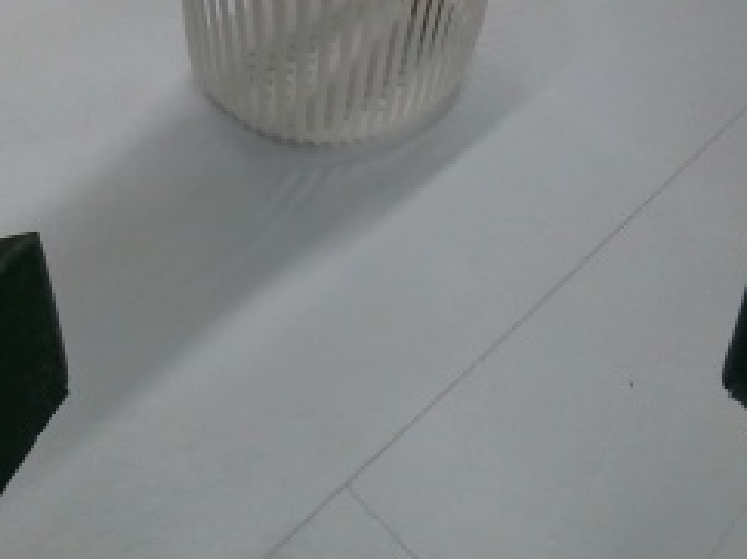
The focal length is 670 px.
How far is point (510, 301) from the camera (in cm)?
24.4
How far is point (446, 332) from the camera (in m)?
0.23
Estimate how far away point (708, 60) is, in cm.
33.1
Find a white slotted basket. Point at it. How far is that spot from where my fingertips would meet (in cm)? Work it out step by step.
Where the fingertips would meet: at (381, 289), depth ≈ 10.8 cm
White slotted basket: at (331, 29), depth ≈ 21.7 cm
Forward = object depth − fingertip depth = 21.7 − 10.8 = 10.9 cm
Right of the fingertips ≈ -1.1 cm
Down from the fingertips ≈ -8.9 cm
Straight-line distance = √(forward² + right² + down²) = √(10.9² + (-1.1)² + (-8.9)²) = 14.1 cm
